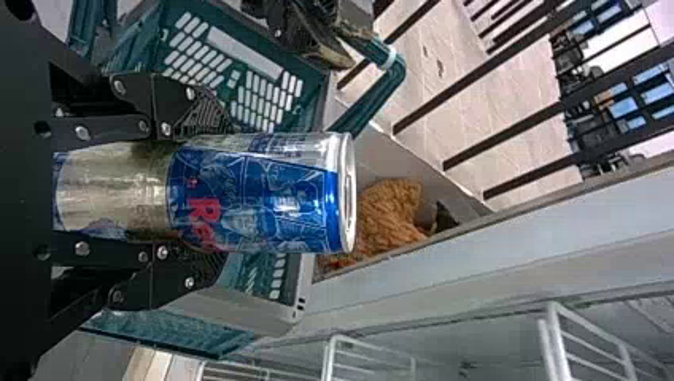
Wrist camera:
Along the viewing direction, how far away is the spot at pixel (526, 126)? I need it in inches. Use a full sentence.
The range from the camera to the spot at pixel (526, 126) is 46.7 inches.
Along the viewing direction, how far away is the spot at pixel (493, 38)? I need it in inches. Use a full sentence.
The range from the camera to the spot at pixel (493, 38) is 100.7 inches.
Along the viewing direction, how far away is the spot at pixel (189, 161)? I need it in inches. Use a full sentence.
The range from the camera to the spot at pixel (189, 161) is 5.4 inches.
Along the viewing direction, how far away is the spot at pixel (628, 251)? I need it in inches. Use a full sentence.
The range from the camera to the spot at pixel (628, 251) is 8.5 inches.
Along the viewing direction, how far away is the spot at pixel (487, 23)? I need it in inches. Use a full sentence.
The range from the camera to the spot at pixel (487, 23) is 105.1 inches.
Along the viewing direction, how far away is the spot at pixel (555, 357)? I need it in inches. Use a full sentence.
The range from the camera to the spot at pixel (555, 357) is 9.9 inches.
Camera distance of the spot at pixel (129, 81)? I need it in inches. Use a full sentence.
The spot at pixel (129, 81) sits 4.6 inches from the camera.
